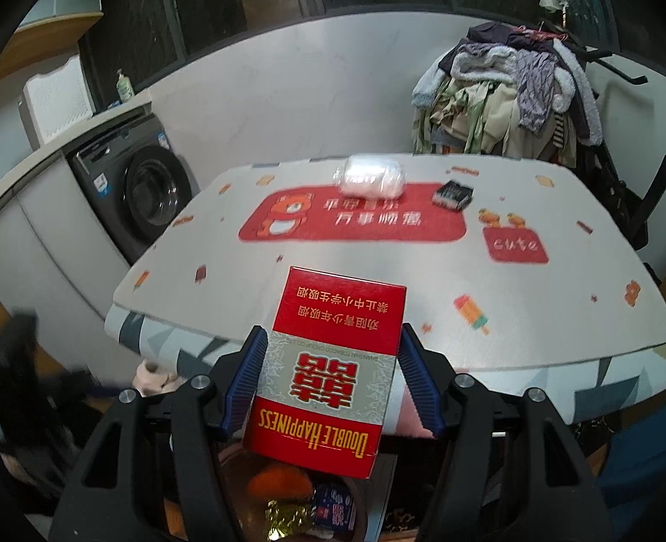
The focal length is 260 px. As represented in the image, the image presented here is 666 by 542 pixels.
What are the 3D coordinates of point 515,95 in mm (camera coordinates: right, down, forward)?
(567, -537, 524)

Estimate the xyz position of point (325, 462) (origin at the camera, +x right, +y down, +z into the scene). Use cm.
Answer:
(-0.3, 7.4, 8.3)

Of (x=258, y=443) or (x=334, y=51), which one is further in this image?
(x=334, y=51)

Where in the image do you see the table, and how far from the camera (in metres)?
(332, 256), 0.354 metres

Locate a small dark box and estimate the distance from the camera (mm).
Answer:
(453,194), 377 mm

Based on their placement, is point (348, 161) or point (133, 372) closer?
point (348, 161)

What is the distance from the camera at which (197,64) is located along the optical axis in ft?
2.736

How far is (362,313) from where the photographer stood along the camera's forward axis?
4.31 inches

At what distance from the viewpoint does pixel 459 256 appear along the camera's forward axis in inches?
12.06

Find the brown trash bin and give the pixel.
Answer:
(230, 469)

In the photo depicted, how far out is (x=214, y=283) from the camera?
1.196 ft

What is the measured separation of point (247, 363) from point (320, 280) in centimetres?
4.8

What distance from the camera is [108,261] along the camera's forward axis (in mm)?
755

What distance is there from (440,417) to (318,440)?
0.051 metres

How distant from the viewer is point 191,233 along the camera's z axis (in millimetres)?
488

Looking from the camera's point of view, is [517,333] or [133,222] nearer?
[517,333]

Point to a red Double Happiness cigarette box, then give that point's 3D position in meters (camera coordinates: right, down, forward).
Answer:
(327, 368), at (-0.002, 0.039, 0.101)

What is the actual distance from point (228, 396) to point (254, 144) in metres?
1.341

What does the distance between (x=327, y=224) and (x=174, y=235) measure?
0.356 m

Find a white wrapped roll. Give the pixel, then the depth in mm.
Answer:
[370, 174], 401 mm

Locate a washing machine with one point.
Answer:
(135, 188)

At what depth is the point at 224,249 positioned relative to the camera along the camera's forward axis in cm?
42.2

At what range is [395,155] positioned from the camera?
570 mm
